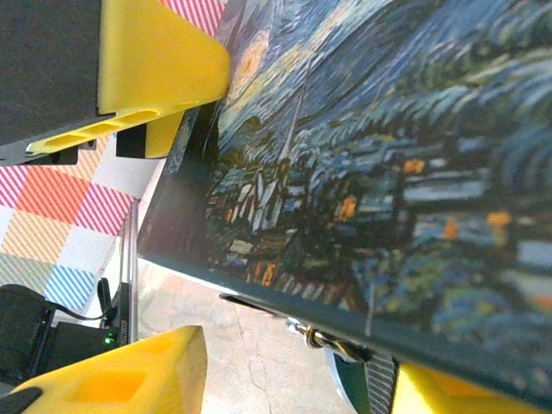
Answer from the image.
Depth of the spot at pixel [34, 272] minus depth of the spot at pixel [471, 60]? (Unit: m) 0.635 m farther.
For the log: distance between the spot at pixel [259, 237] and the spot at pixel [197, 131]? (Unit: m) About 0.063 m.
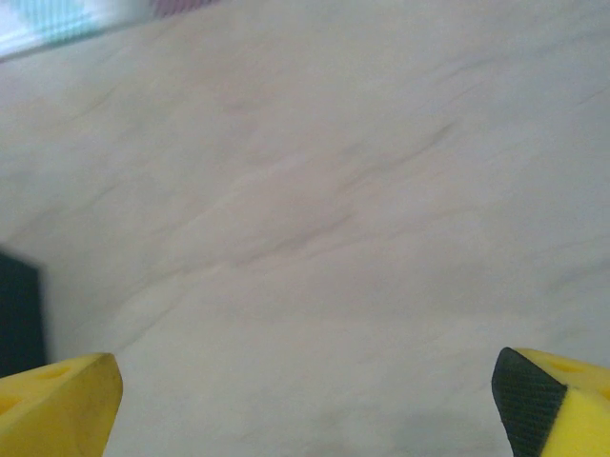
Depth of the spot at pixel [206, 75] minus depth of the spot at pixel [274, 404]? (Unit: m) 0.163 m farther.
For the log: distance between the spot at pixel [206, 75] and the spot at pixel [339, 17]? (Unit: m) About 0.141 m.
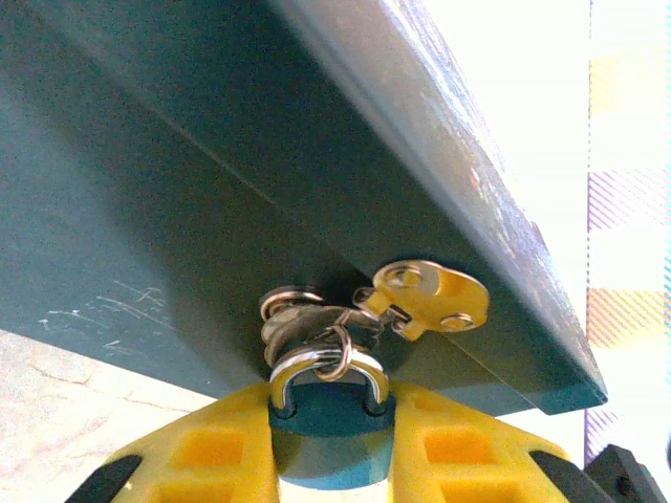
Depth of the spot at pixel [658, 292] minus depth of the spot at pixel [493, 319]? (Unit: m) 0.488 m farther.
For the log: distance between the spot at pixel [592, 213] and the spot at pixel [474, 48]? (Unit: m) About 0.428 m.
